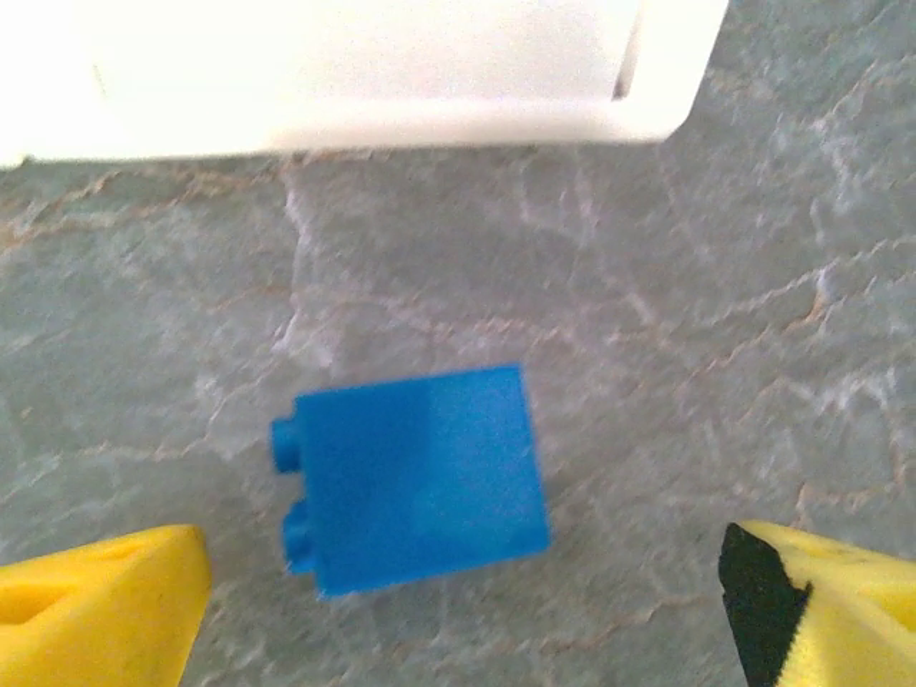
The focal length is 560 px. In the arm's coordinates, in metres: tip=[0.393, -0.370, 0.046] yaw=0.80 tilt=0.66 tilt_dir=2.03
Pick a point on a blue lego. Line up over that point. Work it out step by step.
Blue lego: at (415, 478)
Spot straight below the gripper: (458, 553)
Gap right in the image ~ -0.007 m
Gap up in the image ~ 0.013 m
Image right, in the arm's axes = (cos(yaw), sin(yaw)) = (cos(0.80), sin(0.80)) = (0.697, 0.717)
Image up, in the arm's axes = (-sin(yaw), cos(yaw)) = (-0.717, 0.697)
Move = gap right * image right + gap up * image up = -0.007 * (0.697, 0.717) + 0.013 * (-0.717, 0.697) = (-0.014, 0.004) m
New position = tip + move = (0.393, -0.370) + (-0.014, 0.004) = (0.379, -0.366) m
Length of the move = sqrt((-0.014)**2 + 0.004**2) = 0.015 m
Lined up to begin with (within 0.02 m)? 0.015 < 0.02, so yes
